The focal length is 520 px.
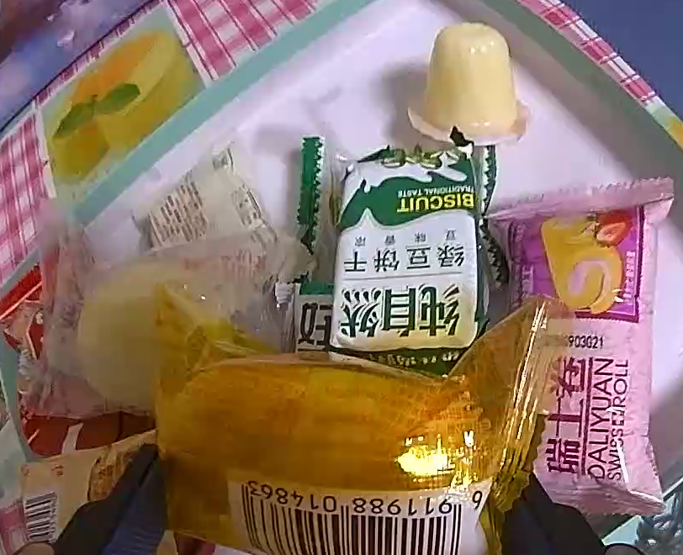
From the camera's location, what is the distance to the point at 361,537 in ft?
0.301

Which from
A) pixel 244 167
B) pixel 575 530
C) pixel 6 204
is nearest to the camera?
pixel 575 530

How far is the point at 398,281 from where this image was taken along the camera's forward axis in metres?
0.140

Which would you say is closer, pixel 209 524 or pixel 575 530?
pixel 575 530

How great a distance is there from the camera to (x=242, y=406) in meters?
0.102

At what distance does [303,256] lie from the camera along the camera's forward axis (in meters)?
0.195

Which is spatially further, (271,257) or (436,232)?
(271,257)

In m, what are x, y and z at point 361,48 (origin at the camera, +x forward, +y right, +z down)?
(0.233, 0.010, -0.111)

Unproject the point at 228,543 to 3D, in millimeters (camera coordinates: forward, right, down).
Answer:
(106, -26, 61)

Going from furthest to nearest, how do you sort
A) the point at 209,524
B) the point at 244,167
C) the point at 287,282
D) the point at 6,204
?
the point at 6,204
the point at 244,167
the point at 287,282
the point at 209,524

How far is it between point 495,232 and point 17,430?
223 mm

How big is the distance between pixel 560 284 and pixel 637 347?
1.17 inches

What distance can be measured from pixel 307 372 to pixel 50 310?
0.130 m

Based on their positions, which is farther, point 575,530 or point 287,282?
point 287,282

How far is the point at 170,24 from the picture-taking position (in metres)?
0.288

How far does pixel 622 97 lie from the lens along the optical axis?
0.164 m

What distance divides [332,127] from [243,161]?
4.4 centimetres

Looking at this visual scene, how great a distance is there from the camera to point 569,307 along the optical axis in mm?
139

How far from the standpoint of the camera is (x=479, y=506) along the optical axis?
0.292ft

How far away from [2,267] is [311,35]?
0.761 ft

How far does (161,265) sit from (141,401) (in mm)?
49

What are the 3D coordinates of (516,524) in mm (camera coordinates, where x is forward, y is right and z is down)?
(87, 34, 47)

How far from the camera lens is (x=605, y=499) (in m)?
0.126
